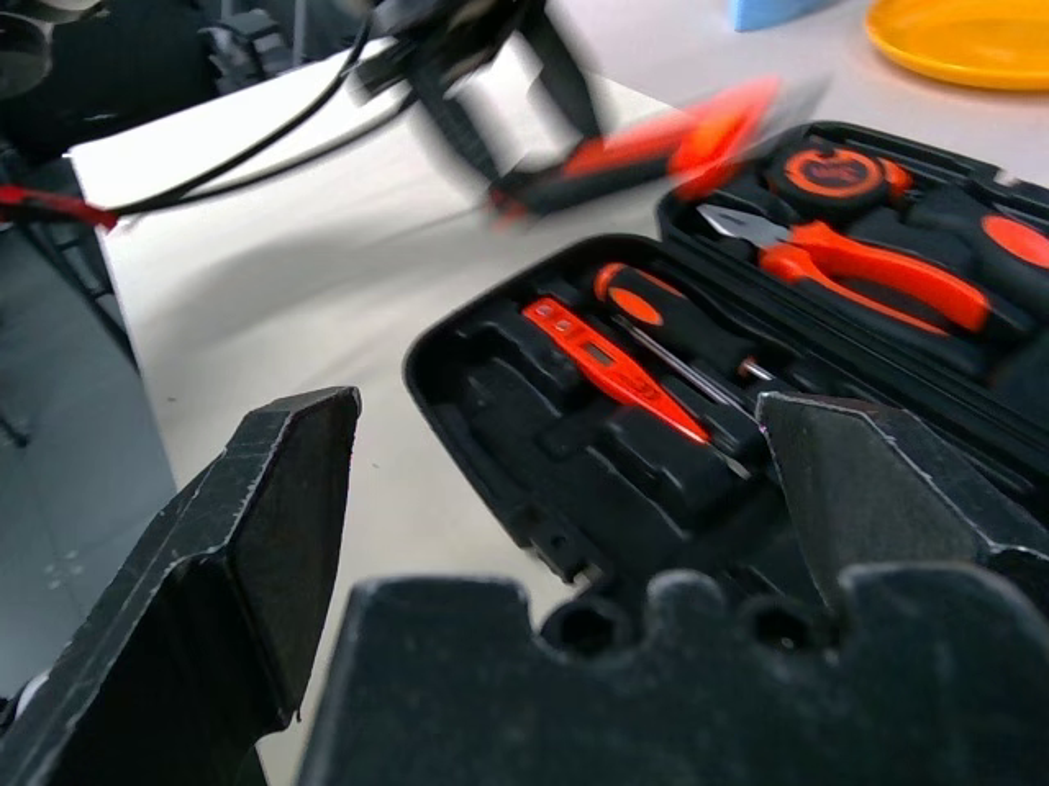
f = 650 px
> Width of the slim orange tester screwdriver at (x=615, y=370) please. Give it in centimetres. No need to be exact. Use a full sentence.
The estimated width of the slim orange tester screwdriver at (x=615, y=370) is 2 cm.
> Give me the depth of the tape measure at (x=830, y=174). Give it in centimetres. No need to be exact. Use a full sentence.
The depth of the tape measure at (x=830, y=174) is 31 cm.
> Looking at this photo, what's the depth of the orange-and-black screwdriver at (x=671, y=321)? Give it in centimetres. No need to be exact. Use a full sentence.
Looking through the camera, the orange-and-black screwdriver at (x=671, y=321) is about 27 cm away.
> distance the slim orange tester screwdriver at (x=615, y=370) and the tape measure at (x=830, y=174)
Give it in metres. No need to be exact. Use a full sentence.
Between the slim orange tester screwdriver at (x=615, y=370) and the tape measure at (x=830, y=174), the distance is 0.16 m.
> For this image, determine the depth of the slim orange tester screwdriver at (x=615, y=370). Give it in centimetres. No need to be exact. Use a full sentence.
The slim orange tester screwdriver at (x=615, y=370) lies at roughly 26 cm from the camera.
